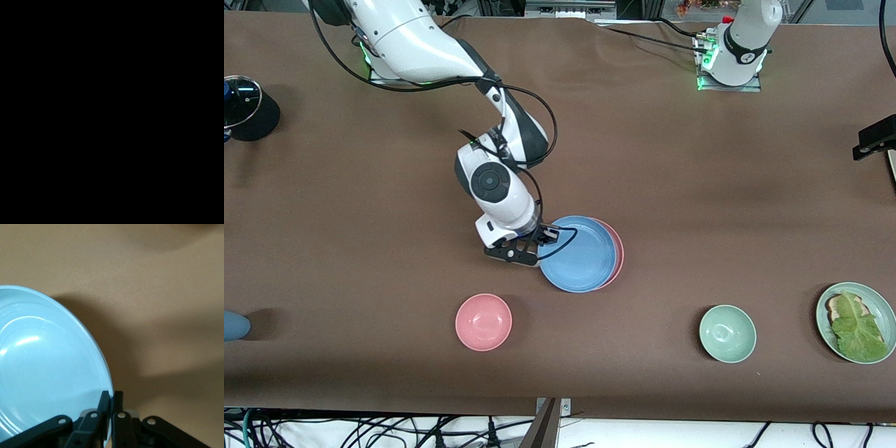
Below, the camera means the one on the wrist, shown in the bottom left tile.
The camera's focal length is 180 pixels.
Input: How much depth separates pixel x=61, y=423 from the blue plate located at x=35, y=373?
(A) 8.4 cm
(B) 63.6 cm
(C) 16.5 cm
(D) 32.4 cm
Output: A
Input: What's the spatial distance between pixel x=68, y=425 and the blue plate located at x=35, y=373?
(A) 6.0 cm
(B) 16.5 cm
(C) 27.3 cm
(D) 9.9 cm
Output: D
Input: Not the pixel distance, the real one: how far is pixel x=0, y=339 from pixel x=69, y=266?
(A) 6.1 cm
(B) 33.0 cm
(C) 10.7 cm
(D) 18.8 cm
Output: C
